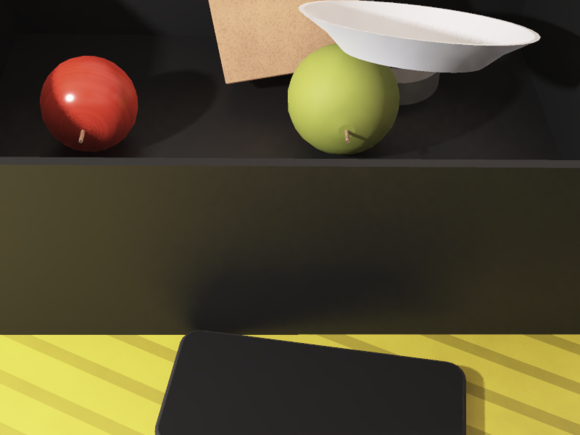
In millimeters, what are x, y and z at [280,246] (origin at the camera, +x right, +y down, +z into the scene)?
(-4, 14, 442)

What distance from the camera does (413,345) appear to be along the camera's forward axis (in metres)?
0.486

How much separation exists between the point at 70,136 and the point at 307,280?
19.8cm

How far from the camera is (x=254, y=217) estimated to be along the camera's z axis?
1.405 feet

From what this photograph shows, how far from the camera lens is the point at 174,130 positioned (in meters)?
0.612

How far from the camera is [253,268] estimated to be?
45.3 cm

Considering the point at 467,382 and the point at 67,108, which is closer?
the point at 467,382

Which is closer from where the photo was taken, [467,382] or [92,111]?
[467,382]

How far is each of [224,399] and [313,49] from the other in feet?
0.865

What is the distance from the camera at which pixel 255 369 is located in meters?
0.462

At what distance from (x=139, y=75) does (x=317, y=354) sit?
287 mm

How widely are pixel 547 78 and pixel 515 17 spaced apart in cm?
8.6

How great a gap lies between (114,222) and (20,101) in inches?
9.60

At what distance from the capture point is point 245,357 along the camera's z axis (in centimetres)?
46.7

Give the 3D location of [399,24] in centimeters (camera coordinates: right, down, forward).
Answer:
(7.1, -12.6, 58.6)

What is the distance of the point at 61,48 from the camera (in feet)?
2.233

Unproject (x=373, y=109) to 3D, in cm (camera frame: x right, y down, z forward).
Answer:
(5.1, -6.7, 55.3)

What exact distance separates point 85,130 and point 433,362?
25.7 centimetres

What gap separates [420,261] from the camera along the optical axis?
1.481 ft

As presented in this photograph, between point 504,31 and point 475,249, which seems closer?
point 475,249

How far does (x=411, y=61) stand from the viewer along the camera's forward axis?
0.495 meters
